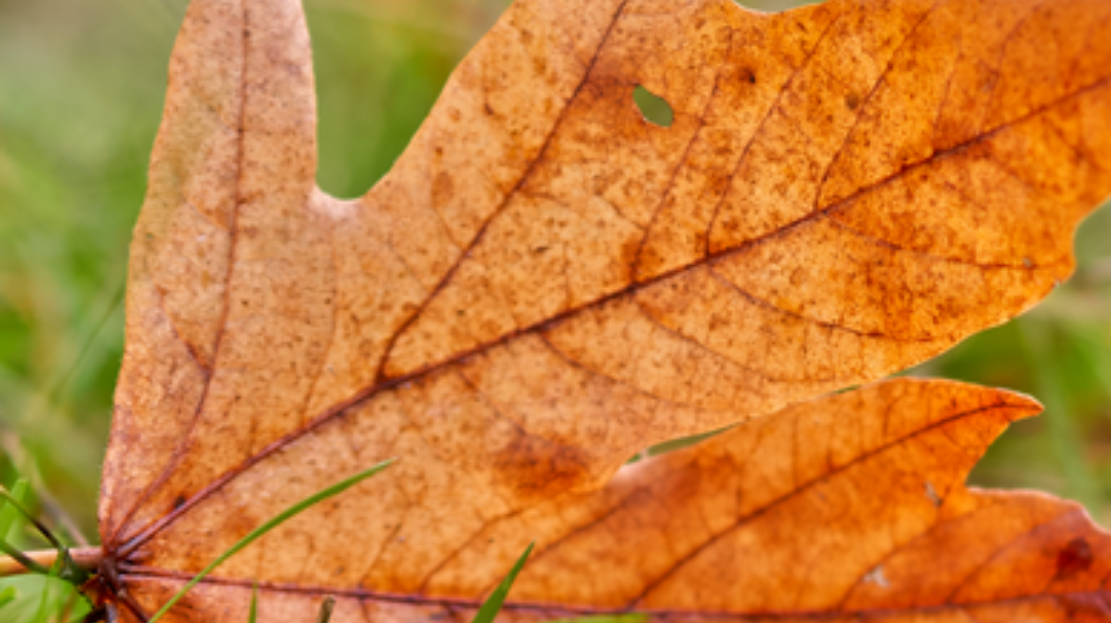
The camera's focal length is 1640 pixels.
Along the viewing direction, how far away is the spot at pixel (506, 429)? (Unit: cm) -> About 18.9 cm.
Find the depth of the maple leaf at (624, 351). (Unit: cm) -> About 18.9 cm.
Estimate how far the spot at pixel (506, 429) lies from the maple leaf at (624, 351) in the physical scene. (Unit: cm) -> About 1.6 cm.
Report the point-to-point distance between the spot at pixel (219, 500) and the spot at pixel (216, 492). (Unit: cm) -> About 0.1 cm.
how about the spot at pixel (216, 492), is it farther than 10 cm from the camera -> Yep.
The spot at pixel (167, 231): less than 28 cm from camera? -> Yep.
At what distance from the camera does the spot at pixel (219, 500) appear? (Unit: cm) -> About 18.7 cm.
